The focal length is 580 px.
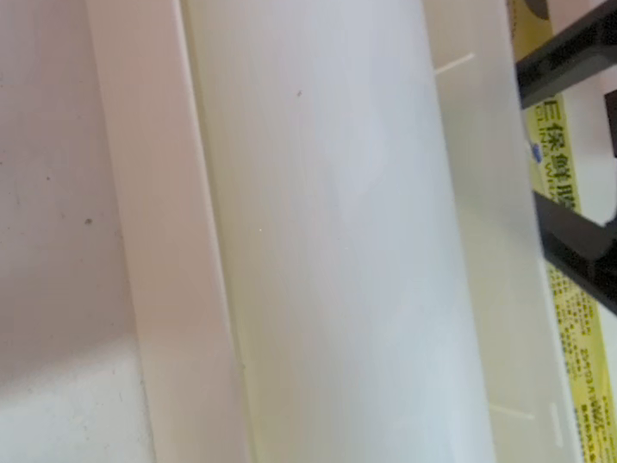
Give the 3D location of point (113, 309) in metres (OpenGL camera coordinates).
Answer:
(-0.053, -0.019, -0.151)

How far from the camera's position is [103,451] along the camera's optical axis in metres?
0.148

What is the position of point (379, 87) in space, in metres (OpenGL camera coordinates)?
(0.014, 0.028, -0.121)

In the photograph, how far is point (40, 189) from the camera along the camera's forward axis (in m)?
0.142

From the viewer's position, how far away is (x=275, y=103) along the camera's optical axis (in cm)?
11.7

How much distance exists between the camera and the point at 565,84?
6.59 inches

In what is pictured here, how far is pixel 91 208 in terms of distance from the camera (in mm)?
149

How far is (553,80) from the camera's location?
0.548 feet

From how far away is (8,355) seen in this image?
0.137 metres

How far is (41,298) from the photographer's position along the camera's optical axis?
0.142m

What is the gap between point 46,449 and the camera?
14.1 centimetres
